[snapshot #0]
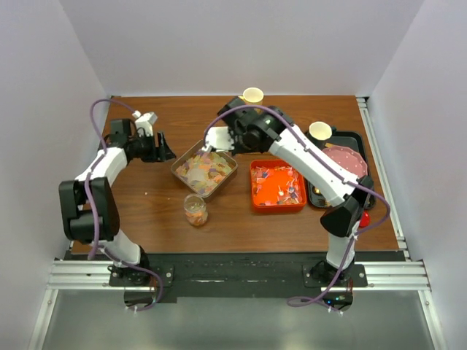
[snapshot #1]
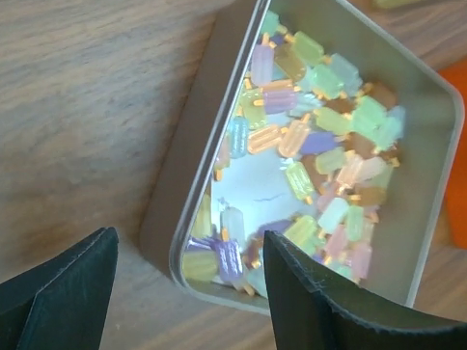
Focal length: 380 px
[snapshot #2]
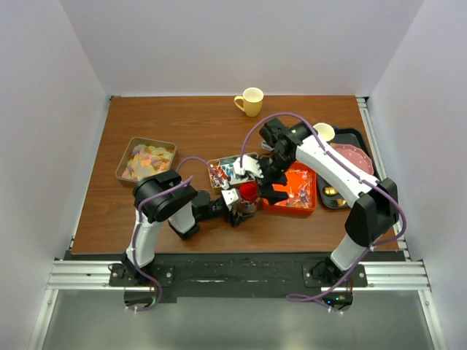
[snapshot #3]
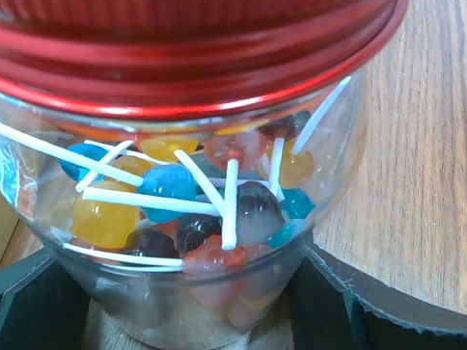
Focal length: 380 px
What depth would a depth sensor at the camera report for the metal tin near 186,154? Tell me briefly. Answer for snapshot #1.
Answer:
8.1 in.
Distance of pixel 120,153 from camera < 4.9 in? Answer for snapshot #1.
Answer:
nope
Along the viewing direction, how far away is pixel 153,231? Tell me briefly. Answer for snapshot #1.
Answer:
Roughly 8.2 in from the viewpoint.
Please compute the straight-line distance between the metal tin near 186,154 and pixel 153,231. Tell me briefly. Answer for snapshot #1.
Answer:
About 1.8 in, straight-line.
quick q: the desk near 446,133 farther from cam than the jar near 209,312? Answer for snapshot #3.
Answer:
yep
